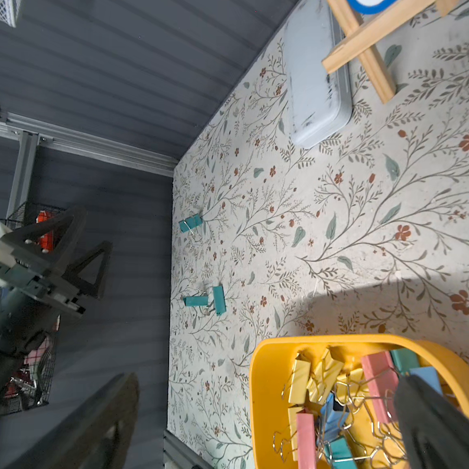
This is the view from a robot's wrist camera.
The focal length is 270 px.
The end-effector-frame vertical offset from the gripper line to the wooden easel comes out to 11.7 centimetres up.
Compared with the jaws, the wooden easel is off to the right.
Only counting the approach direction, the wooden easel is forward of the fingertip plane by 21.9 centimetres.
